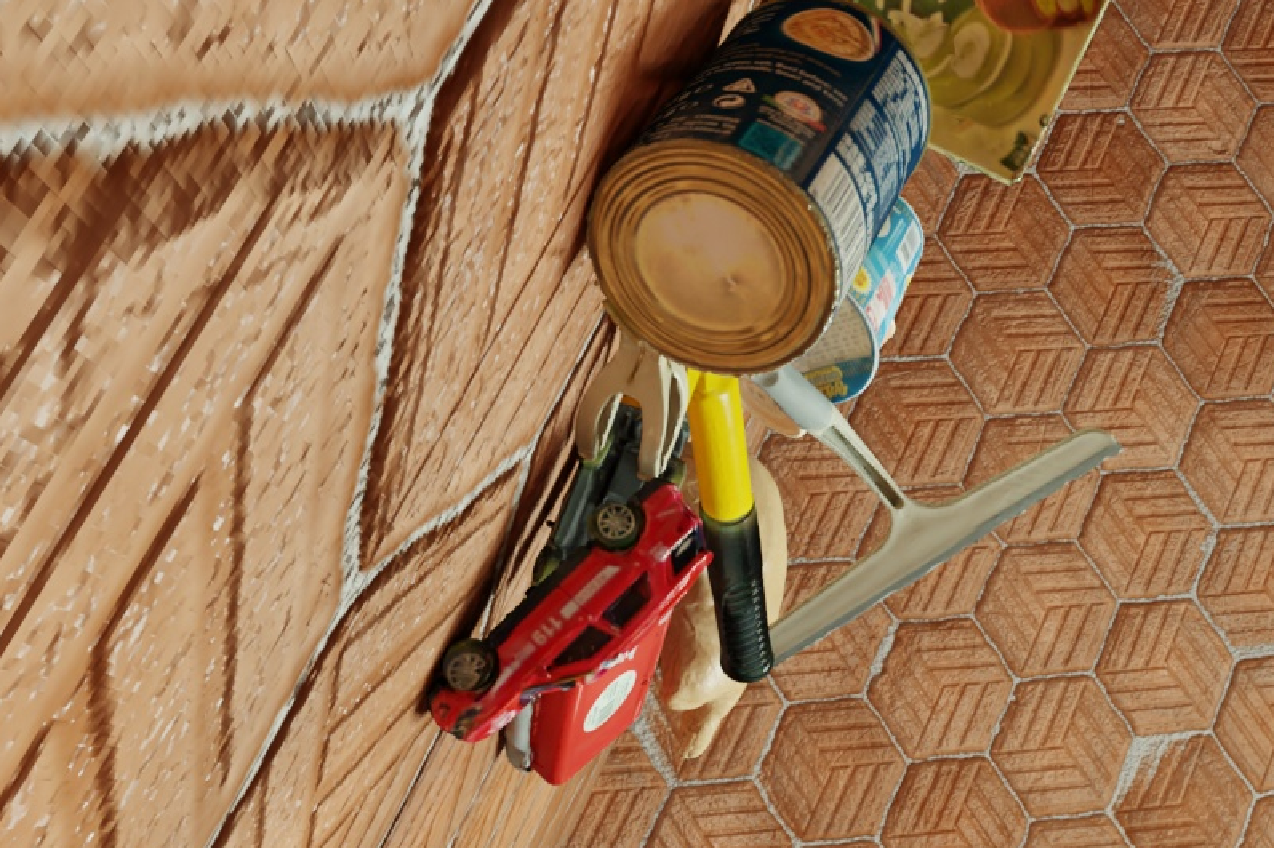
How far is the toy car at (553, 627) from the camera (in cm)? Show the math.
Edge pixels: (445, 730), (699, 517)
Physical size ≈ 12.1 cm
Size in the image = √((699 − 445)² + (730 − 517)²) = 331 px
Focal length ≈ 1470 px
Depth = focal length × physical size / size in the image = 1470 × 12.1 / 331 = 53.7 cm
